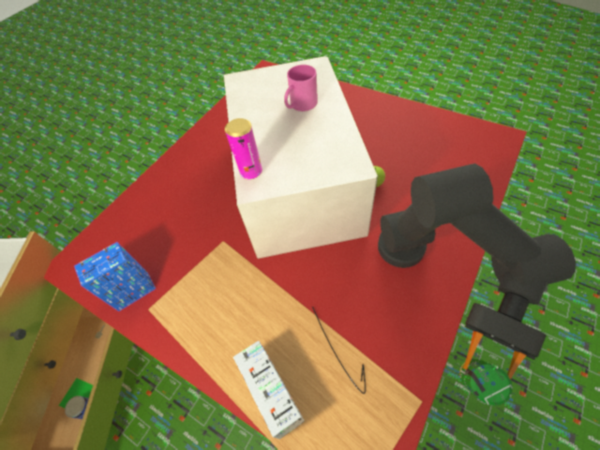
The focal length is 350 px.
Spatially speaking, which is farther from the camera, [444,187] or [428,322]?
[428,322]

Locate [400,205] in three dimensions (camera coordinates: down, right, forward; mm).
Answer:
(-55, 290, 1000)

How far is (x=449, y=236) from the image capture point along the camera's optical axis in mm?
932

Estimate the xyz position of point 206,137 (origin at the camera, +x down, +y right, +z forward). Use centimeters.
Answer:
(-31.0, -33.0, 123.2)

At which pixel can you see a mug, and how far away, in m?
(302,90), 0.846 m

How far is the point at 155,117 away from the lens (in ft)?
8.143

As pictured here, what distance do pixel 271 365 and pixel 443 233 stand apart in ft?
1.865

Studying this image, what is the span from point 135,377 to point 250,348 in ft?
3.512

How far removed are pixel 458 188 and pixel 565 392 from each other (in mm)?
1296

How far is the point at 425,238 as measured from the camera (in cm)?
81.4

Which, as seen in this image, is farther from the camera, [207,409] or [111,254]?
[207,409]

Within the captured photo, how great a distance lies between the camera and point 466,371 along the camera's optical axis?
0.641 meters

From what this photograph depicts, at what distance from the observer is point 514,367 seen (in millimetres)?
626

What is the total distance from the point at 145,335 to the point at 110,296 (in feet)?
0.412

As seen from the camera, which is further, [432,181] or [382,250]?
[382,250]

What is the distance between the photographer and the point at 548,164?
1.960 meters

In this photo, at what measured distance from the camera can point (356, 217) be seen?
34.09 inches

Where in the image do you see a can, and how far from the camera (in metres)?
[244,148], 0.698 metres

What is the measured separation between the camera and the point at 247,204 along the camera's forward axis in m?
0.750

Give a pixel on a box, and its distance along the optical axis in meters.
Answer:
[268, 391], 0.666 meters
